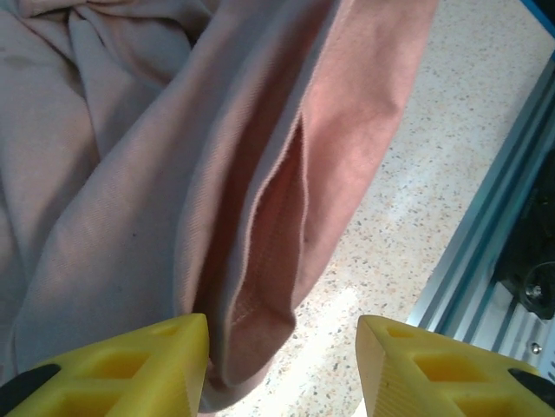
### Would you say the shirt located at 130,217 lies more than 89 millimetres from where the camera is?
Yes.

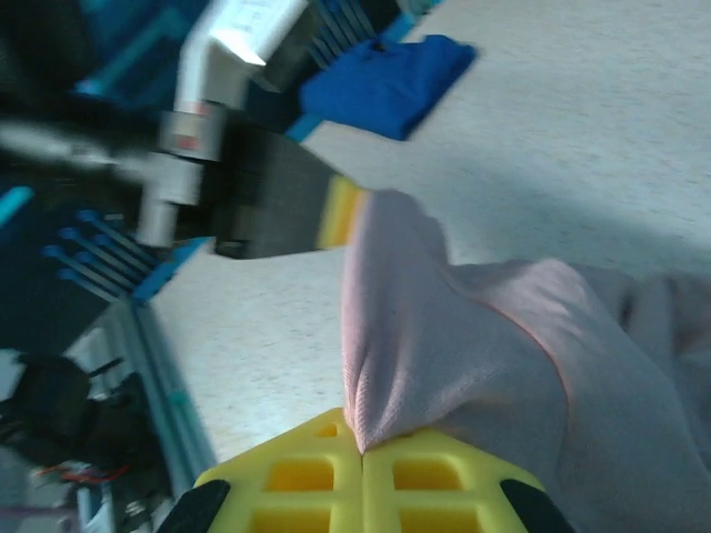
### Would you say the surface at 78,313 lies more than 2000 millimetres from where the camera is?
No.

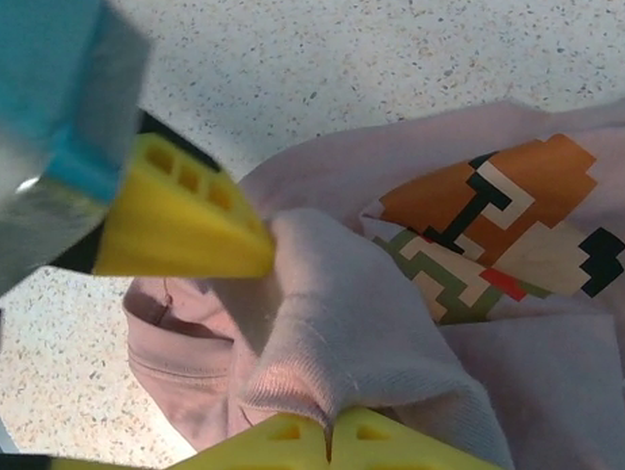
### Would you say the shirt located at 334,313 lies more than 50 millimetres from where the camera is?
Yes.

